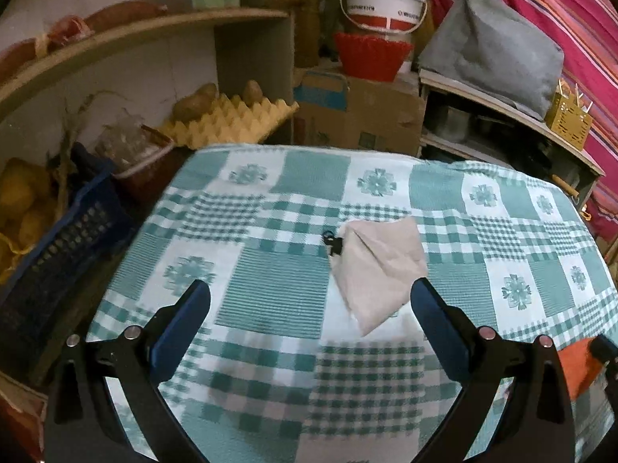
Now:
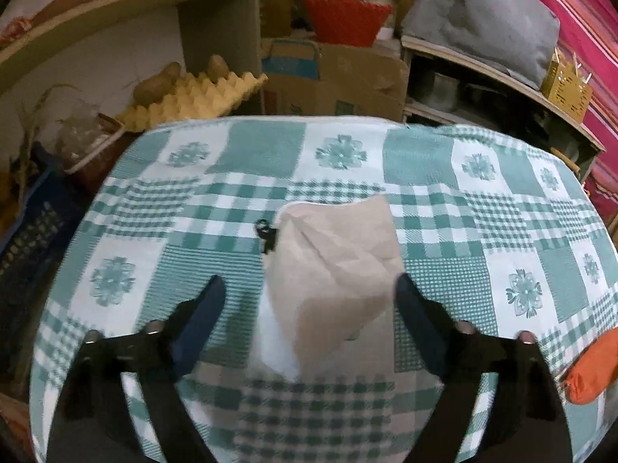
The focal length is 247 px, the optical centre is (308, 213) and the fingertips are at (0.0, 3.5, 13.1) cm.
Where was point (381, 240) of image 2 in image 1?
[413, 248]
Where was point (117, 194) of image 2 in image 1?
[182, 202]
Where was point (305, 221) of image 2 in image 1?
[362, 233]
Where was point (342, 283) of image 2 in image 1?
[391, 275]
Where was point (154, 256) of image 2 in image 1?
[233, 256]
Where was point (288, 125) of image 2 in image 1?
[334, 158]
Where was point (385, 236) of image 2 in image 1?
[415, 246]
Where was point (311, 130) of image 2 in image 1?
[354, 163]
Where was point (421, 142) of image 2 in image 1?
[438, 176]
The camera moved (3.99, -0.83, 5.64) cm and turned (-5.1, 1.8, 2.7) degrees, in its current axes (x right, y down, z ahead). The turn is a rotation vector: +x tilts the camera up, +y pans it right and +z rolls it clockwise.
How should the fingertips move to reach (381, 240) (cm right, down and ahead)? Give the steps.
Match in image 1: (413, 248)
Lens distortion: too large to triangulate
Depth ≈ 14.5 cm
Right of the camera = (x - centre x) * depth / focal length = (381 - 308) * 14.5 / 247 = 4.3 cm
Down from the camera = (y - centre y) * depth / focal length = (240 - 213) * 14.5 / 247 = 1.6 cm
Offset = (right, down, depth) - fingertips = (4.3, 1.6, 14.5) - (0.0, 3.5, 13.1) = (4.3, -1.9, 1.4) cm
Would closing now pinch that exact spot? no
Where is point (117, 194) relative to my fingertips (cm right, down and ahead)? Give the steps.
Match in image 1: (182, 202)
Lens distortion: too large to triangulate
Depth ≈ 19.2 cm
Right of the camera ≈ -19.2 cm
Down from the camera ≈ -1.9 cm
Offset = (right, down, depth) - fingertips = (-19.2, -1.9, 19.2) - (0.0, 3.5, 13.1) = (-19.2, -5.4, 6.1) cm
Would closing now pinch that exact spot? no
